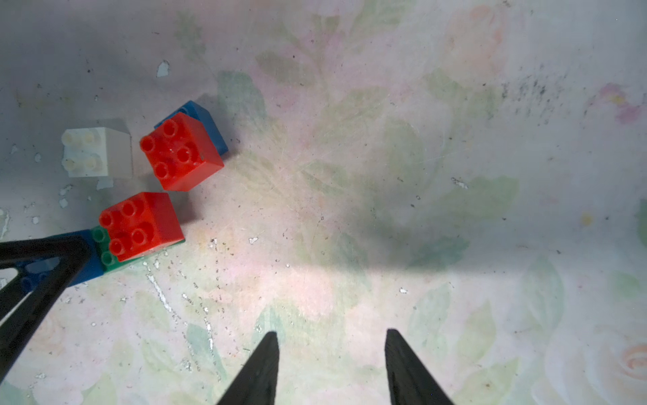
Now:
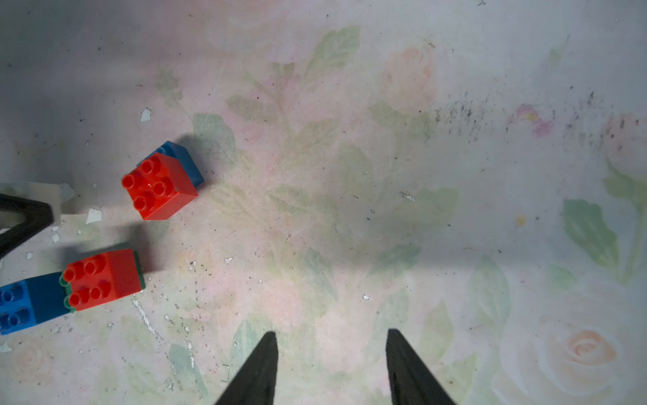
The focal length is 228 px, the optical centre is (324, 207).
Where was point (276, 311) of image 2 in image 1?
[303, 298]
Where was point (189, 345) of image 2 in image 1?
[208, 326]
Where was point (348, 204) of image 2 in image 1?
[391, 187]
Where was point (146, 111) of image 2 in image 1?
[163, 65]
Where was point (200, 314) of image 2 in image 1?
[221, 295]
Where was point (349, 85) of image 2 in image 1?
[403, 48]
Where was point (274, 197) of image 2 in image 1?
[307, 174]
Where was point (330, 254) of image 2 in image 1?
[367, 241]
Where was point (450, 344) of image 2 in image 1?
[491, 346]
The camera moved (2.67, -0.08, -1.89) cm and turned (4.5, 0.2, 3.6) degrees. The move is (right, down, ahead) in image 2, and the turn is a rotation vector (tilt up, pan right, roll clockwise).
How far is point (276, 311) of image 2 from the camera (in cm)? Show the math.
In image 1: (303, 298)
Lens distortion: small, but non-square pixels can throw off triangulation
Depth by eye ≈ 18.2 cm
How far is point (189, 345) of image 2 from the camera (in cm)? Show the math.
In image 1: (208, 326)
Lens distortion: small, but non-square pixels can throw off triangulation
Depth by eye ≈ 18.9 cm
